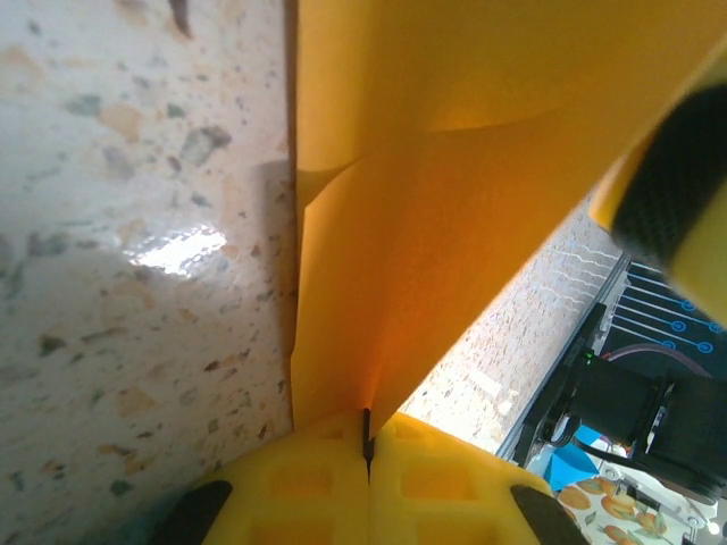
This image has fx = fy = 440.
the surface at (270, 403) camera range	7.1 cm.
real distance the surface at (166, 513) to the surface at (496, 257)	6.2 cm.
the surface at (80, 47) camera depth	3.5 cm.
